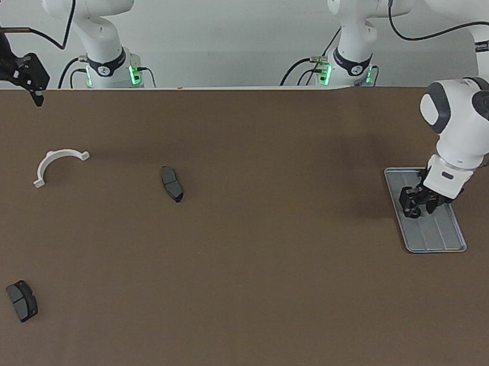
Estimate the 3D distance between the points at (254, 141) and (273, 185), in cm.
15.6
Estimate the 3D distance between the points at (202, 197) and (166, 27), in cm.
104.9
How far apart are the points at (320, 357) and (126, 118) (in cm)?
80.3
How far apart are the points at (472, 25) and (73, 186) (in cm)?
97.1
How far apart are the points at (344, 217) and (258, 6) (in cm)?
109.8
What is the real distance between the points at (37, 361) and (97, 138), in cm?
57.0
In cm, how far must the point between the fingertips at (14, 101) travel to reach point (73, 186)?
35.6
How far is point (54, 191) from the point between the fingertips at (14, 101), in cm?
35.8
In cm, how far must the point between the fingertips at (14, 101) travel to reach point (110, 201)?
36.6
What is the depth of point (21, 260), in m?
0.910
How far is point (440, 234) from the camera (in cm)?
96.3
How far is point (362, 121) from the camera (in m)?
1.169
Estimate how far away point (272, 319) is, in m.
0.844
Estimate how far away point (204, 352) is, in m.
0.804
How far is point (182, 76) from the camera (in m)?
2.020
